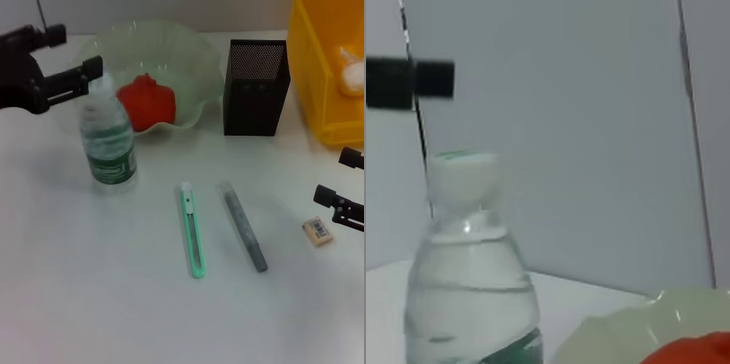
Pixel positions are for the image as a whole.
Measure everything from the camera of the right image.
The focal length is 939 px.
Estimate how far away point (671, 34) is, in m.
0.679
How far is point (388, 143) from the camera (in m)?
0.974
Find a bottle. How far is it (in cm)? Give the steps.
Position in the image: (477, 361)
Edges: (404, 326), (539, 314)
Span in pixels = sqrt((539 - 404)^2 + (326 - 314)^2) = 136 px
Real span: about 5.9 cm
Depth = focal length * real span / span in pixels = 939 * 5.9 / 136 = 40.7 cm
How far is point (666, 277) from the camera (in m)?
0.732
